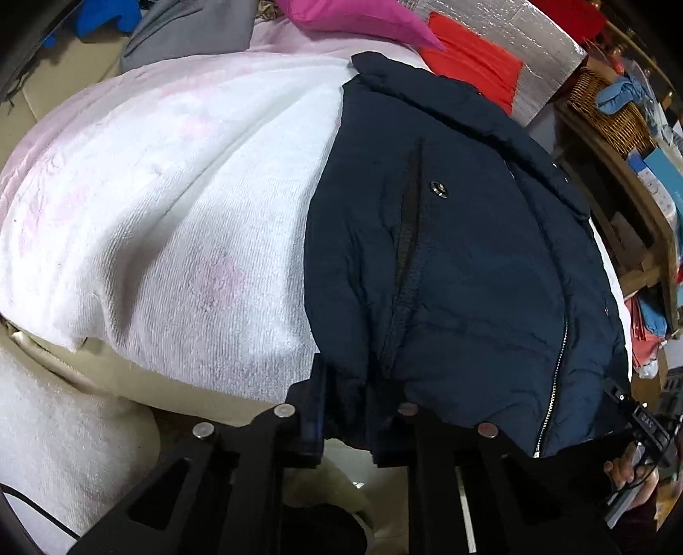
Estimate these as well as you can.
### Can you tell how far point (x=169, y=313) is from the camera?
11.3 cm

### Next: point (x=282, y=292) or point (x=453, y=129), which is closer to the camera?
point (x=282, y=292)

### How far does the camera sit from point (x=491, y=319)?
12.9 cm

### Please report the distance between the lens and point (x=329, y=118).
19.3 cm

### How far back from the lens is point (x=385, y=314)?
11.8 cm

